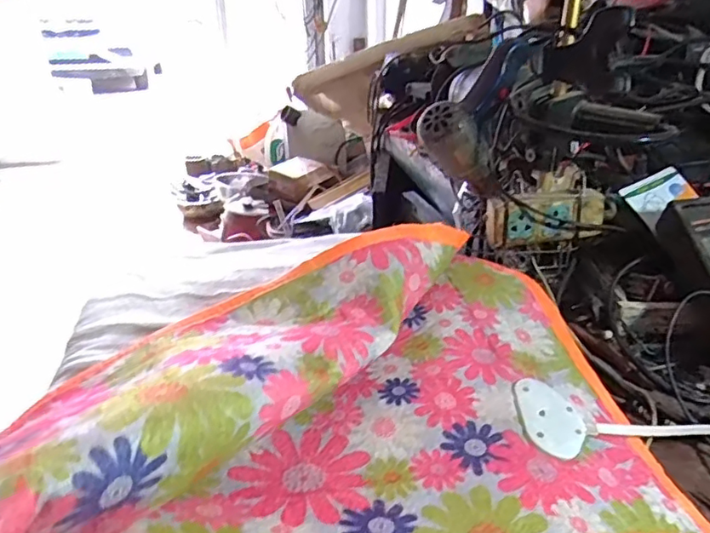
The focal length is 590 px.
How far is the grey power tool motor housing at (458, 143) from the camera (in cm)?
66.0
